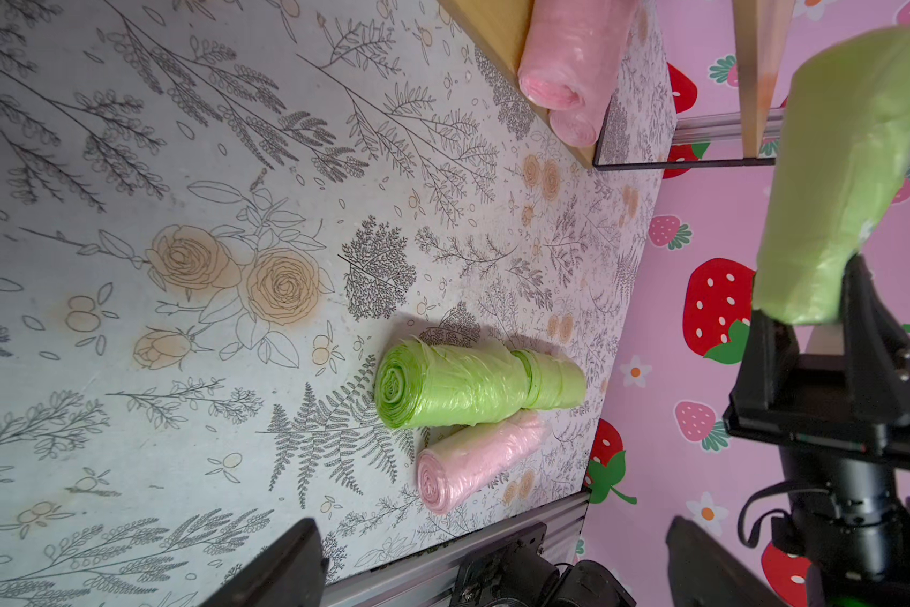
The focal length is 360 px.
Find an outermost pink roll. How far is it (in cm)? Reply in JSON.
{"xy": [483, 450], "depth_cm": 31.4}
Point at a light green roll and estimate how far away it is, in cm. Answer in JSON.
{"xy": [437, 386], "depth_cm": 24.0}
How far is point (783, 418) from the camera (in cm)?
21.0
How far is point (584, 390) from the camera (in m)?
0.436
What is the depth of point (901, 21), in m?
0.467
